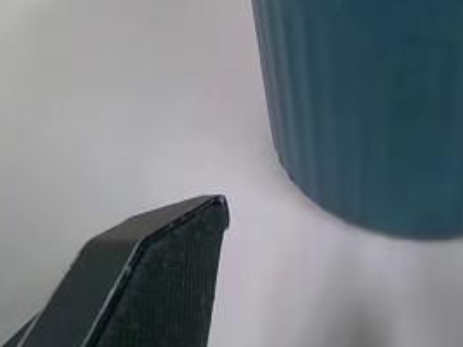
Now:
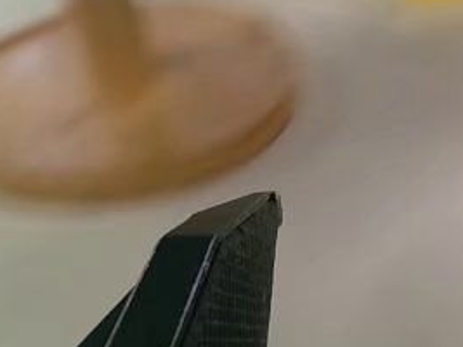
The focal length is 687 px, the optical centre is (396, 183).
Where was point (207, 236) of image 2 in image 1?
on the gripper
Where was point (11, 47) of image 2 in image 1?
out of view
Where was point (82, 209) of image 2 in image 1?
out of view
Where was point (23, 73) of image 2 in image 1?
out of view
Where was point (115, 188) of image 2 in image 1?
out of view
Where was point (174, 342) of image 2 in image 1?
on the gripper
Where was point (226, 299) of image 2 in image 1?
on the gripper
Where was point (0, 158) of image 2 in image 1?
out of view
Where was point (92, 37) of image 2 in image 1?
out of view
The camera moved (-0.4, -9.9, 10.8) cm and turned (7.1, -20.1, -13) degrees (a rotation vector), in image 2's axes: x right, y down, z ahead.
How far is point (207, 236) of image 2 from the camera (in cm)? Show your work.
In image 1: it moves with the camera, so can't triangulate
Depth ≈ 7.6 cm
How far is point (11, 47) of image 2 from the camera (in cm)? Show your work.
In image 1: out of view, so can't triangulate
Depth ≈ 27.7 cm
